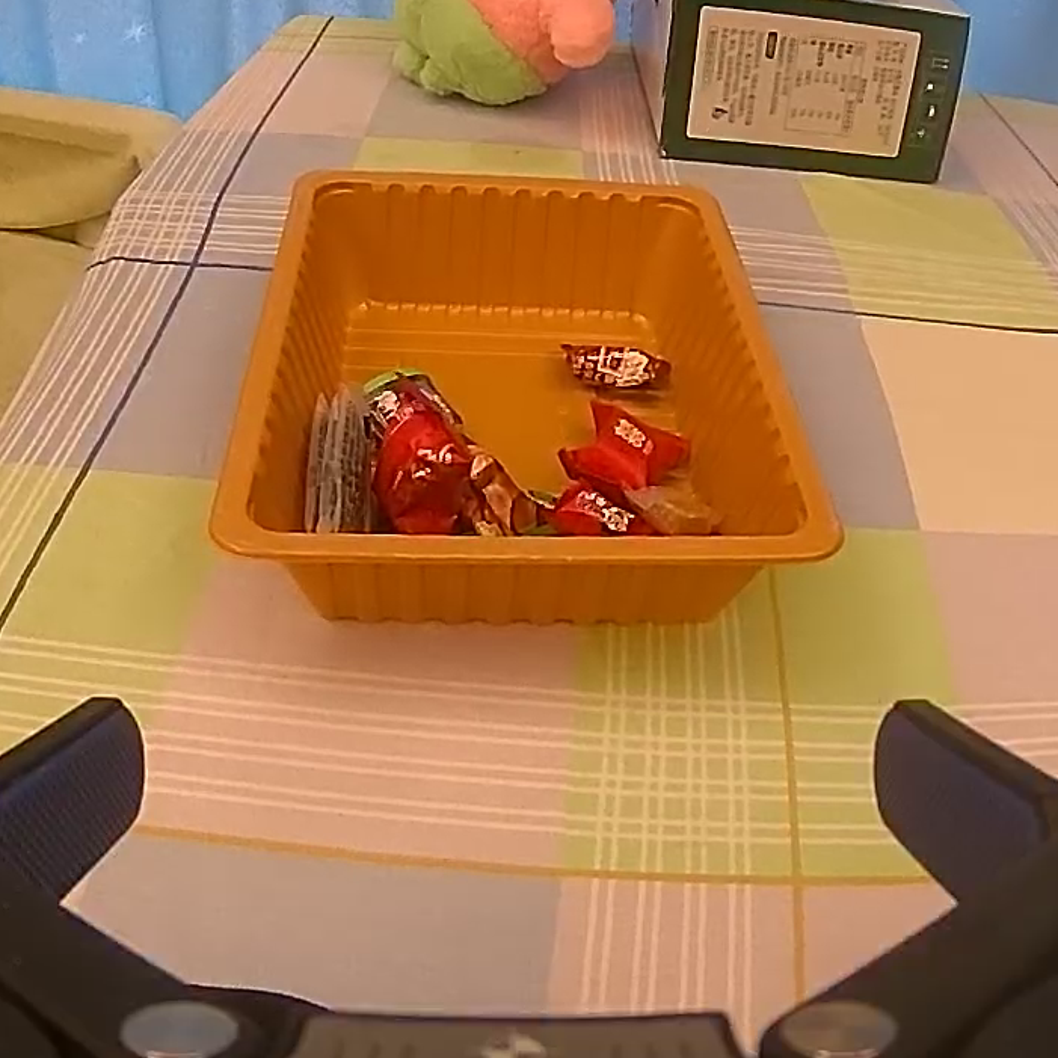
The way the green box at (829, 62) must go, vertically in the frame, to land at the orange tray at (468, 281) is down.
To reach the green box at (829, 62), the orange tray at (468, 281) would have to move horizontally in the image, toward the right.
